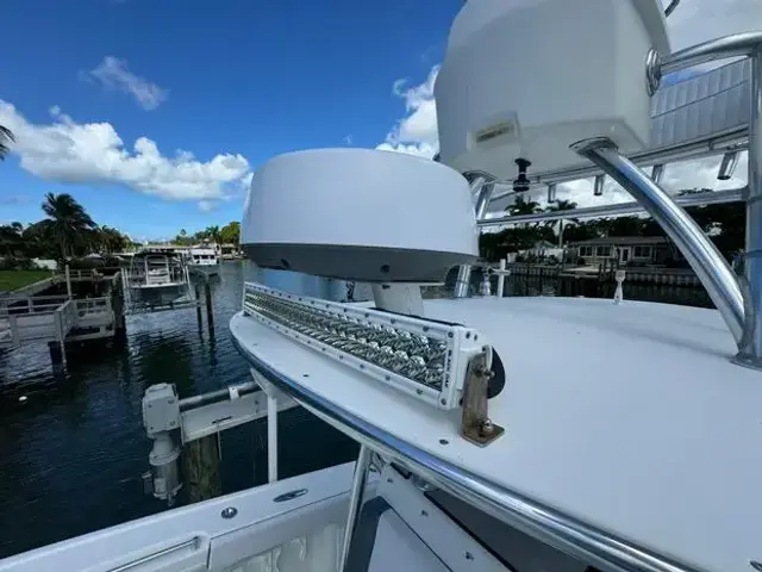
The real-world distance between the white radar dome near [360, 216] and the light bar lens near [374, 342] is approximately twenty-nine centimetres.
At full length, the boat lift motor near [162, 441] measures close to sixty-four centimetres.
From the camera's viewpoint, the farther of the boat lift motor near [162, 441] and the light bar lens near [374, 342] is the boat lift motor.
